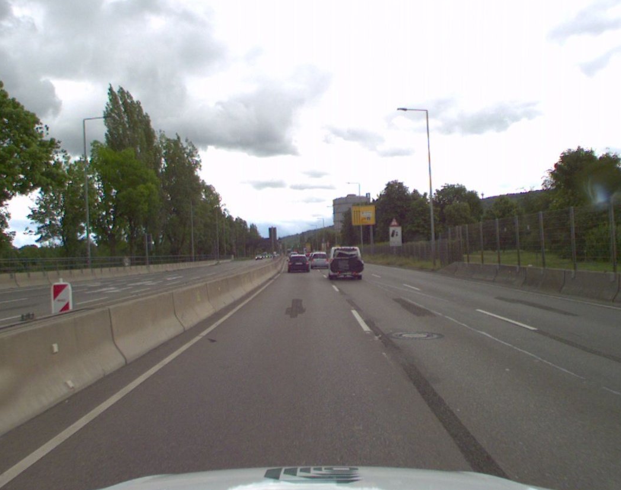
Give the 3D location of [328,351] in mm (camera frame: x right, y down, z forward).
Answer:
(283, 1653, 9058)

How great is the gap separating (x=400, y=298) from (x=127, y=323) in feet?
39.3

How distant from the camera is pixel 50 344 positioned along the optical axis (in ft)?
20.3

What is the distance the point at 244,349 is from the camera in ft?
30.0

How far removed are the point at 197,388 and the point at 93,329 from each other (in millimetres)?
1832

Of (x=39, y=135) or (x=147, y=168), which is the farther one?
(x=147, y=168)

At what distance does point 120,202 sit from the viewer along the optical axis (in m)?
57.2

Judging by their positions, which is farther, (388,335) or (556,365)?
(388,335)

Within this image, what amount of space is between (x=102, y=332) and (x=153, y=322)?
94.0 inches

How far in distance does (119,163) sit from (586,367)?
54.3 m

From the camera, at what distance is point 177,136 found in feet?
259

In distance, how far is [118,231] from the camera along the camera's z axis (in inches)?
2264

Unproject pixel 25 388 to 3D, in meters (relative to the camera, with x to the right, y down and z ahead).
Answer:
(-2.78, 1.38, 5.55)

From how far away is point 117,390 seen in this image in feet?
21.3

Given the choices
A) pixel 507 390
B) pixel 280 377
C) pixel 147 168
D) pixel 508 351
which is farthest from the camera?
pixel 147 168

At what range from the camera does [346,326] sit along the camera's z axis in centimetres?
1203

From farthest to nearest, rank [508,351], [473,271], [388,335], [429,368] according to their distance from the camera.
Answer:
[473,271]
[388,335]
[508,351]
[429,368]

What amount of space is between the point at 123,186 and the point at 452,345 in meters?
54.0

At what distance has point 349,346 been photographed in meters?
9.28

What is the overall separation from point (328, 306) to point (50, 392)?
11291 millimetres

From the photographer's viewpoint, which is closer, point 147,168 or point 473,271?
point 473,271

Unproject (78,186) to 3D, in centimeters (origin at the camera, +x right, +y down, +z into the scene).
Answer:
(-1937, -482, 4776)

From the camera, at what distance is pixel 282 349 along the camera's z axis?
9166mm
